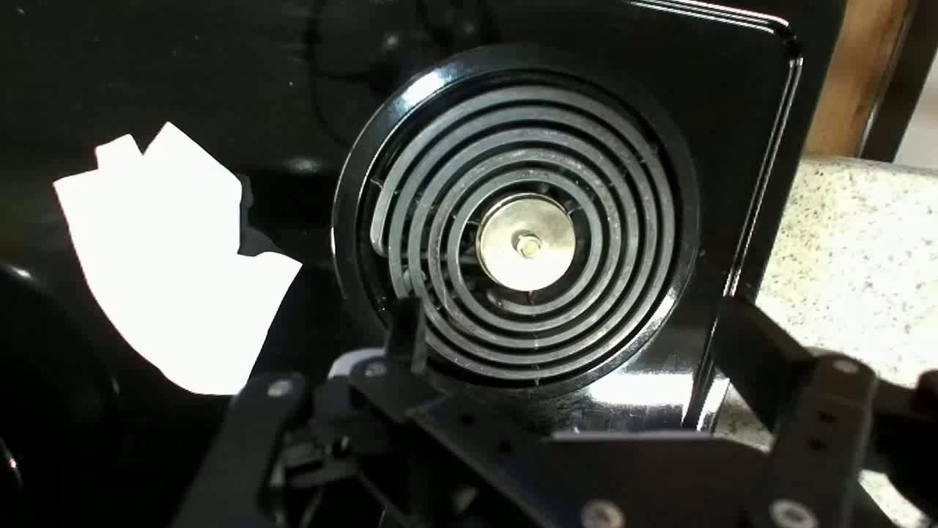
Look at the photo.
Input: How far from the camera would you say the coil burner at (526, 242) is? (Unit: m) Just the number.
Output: 0.330
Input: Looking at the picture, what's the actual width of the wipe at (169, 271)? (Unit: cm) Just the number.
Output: 10.5
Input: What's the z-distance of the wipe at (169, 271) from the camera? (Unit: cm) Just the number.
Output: 32.8
